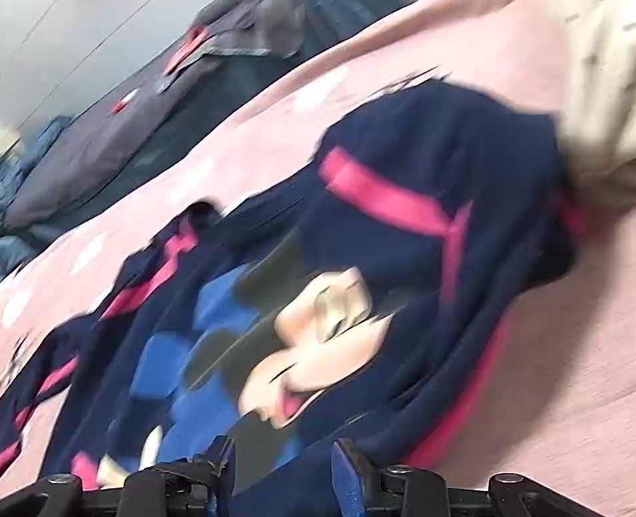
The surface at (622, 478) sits 119 mm from the camera.
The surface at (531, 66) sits 268 mm from the camera.
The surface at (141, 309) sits 400 mm from the camera.
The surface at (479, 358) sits 159 mm from the camera.
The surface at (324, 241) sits 271 mm from the camera.
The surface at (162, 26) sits 1605 mm from the camera.
